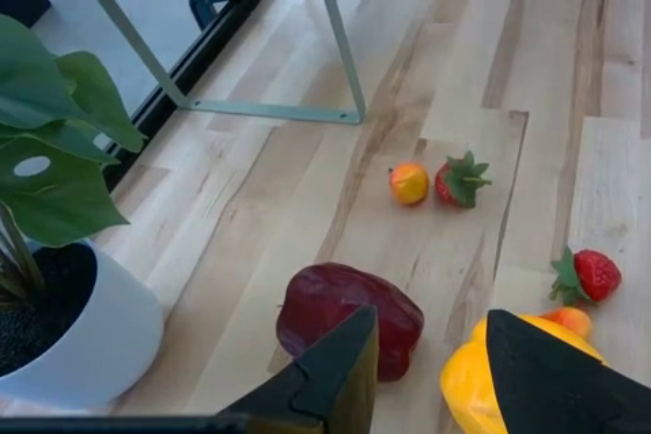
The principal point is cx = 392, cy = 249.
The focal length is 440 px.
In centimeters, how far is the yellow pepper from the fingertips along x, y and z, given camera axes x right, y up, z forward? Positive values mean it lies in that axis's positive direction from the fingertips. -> (2.4, -4.1, 9.9)
